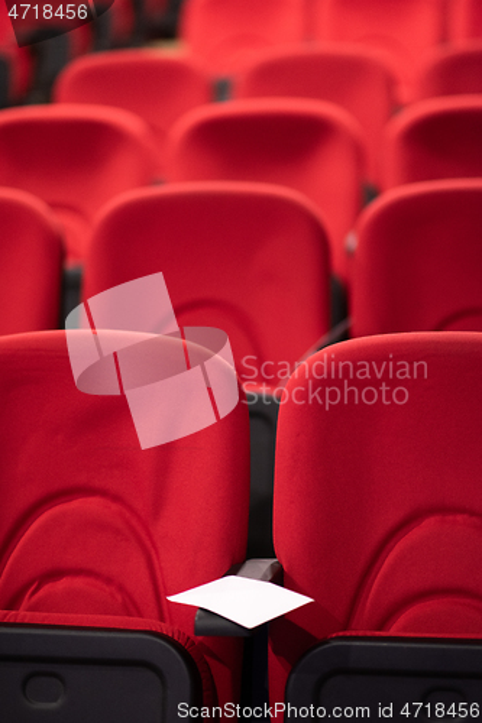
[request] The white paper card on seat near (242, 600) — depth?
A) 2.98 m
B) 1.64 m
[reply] B
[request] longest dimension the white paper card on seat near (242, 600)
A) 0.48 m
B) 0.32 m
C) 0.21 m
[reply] C
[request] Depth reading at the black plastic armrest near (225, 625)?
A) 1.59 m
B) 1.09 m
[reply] A
